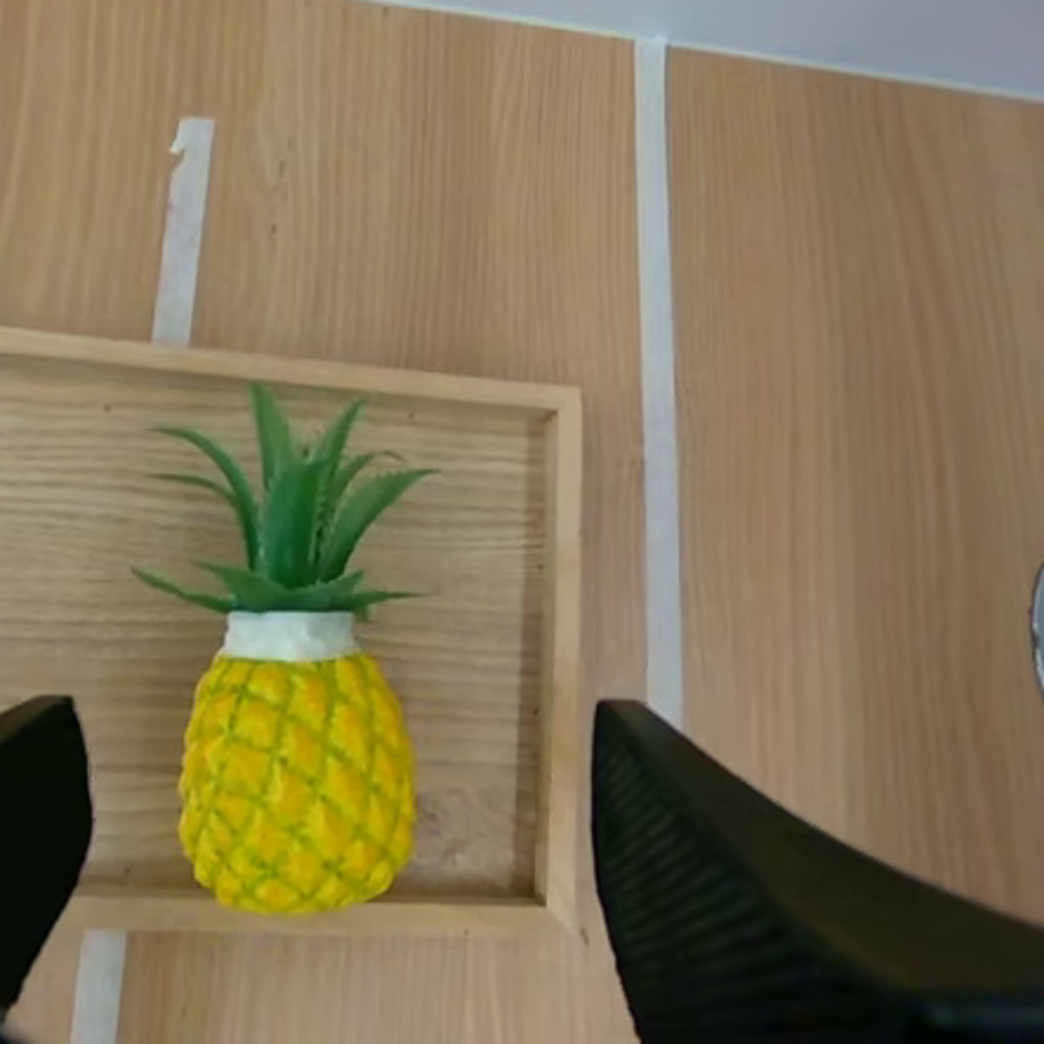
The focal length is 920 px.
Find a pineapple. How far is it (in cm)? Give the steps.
Location: (298, 778)
Opposite edges: (263, 910), (288, 427)
Size in pixels = √((288 - 263)² + (910 - 427)²) = 484 px
Real size ≈ 11.7 cm
Depth = focal length × real size / size in pixels = 920 × 11.7 / 484 = 22.2 cm
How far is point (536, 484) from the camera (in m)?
0.29
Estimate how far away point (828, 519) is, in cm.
31.5
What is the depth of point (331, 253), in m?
0.31
